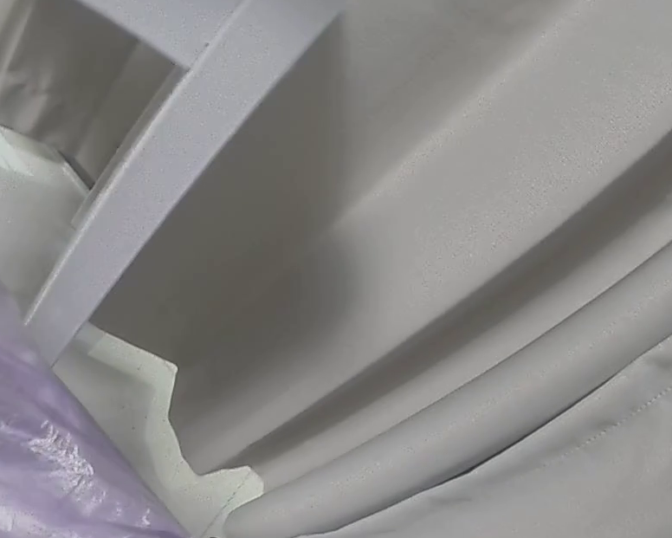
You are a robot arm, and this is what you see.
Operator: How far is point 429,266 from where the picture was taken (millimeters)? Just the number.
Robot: 323
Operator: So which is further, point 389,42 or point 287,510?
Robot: point 287,510
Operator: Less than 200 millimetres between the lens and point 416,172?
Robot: No.
